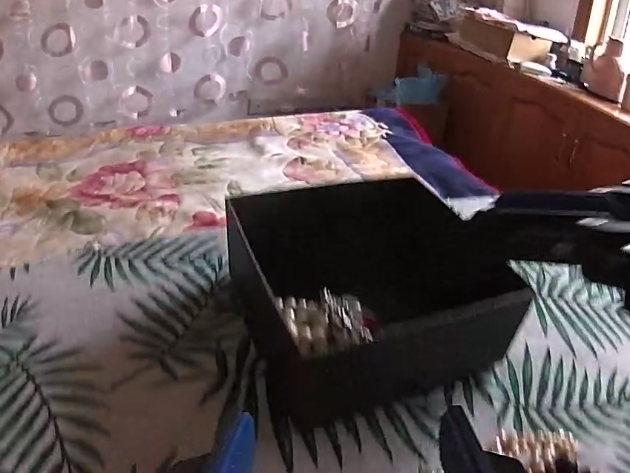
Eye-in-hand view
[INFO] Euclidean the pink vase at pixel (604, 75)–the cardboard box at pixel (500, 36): 0.431 m
